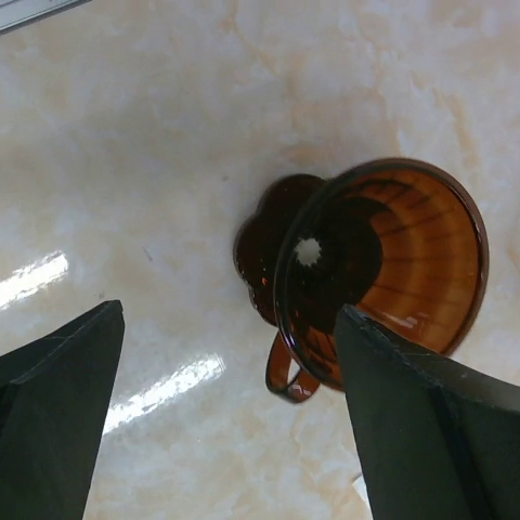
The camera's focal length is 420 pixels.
Depth-wise, along the approach, the dripper at <380, 265> lies in front of the fingers by 0.067 metres.
To bring the tool in line with the dripper at <380, 265>, nudge it right.
